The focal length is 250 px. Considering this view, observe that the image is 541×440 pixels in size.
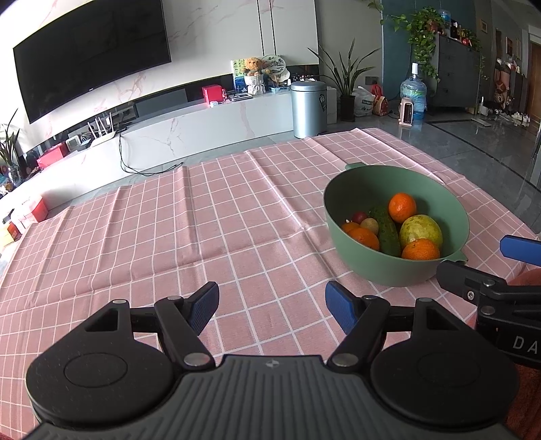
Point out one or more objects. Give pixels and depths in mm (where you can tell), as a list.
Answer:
- yellow-green guava (421, 230): 273 mm
- green cucumber (385, 230): 302 mm
- tablecloth (169, 220): 431 mm
- green bowl (352, 234)

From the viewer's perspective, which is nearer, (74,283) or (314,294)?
(314,294)

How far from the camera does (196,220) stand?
16.65 inches

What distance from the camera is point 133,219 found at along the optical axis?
446 millimetres

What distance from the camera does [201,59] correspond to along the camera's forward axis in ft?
4.907

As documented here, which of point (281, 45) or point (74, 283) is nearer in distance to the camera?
point (74, 283)

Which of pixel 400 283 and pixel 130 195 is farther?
pixel 130 195

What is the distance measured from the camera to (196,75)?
1.564 meters

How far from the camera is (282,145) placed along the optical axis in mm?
634

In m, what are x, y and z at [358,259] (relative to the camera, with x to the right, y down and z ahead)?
(0.093, 0.035, 0.258)

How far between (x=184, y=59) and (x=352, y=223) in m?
1.802

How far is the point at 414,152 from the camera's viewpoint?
564mm

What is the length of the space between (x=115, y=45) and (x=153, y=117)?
25.70 inches

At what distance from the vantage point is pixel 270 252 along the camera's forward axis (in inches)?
13.83

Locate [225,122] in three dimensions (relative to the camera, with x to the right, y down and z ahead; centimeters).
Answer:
(-31.9, -72.2, 163.5)

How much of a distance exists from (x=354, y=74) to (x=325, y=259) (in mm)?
1975

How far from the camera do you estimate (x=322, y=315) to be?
26.7 cm

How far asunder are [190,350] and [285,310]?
0.227 m
